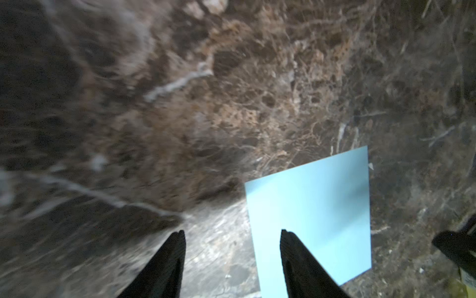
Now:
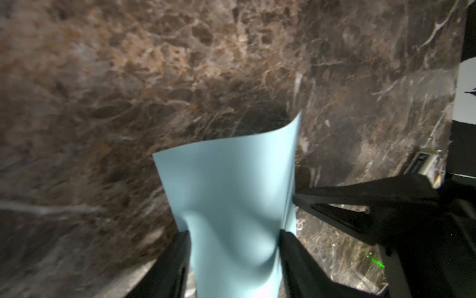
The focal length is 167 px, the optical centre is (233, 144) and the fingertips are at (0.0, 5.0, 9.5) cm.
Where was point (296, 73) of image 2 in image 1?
[340, 123]
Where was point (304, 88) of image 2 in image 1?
[347, 136]
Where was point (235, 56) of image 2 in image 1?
[290, 113]
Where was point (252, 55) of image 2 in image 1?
[303, 112]
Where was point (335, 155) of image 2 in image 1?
[379, 197]
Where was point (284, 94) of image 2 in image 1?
[329, 140]
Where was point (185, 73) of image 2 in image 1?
[254, 127]
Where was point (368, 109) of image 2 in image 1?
[418, 155]
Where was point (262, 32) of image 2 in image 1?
[312, 95]
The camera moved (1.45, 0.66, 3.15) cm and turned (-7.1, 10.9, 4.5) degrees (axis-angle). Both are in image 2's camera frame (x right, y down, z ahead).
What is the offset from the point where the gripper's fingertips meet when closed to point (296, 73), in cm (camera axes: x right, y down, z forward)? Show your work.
Match in image 1: (340, 123)
Lens distortion: small, but non-square pixels can throw off triangulation
Depth by eye ~ 11.5 cm
Right of the camera ~ 4.4 cm
Down from the camera ~ -4.6 cm
From the fingertips = (right, down, depth) - fingertips = (4.4, -4.6, 11.5) - (0.0, 5.0, 9.5) = (4.4, -9.6, 2.0) cm
Between the fingers? no
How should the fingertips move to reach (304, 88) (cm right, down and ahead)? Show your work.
Match in image 1: (347, 136)
Lens distortion: small, but non-square pixels can throw off triangulation
Depth by eye ~ 12.1 cm
Right of the camera ~ 5.1 cm
Down from the camera ~ -3.8 cm
From the fingertips = (right, down, depth) - fingertips = (5.1, -3.8, 12.1) - (0.0, 5.0, 9.5) = (5.1, -8.8, 2.6) cm
Between the fingers? no
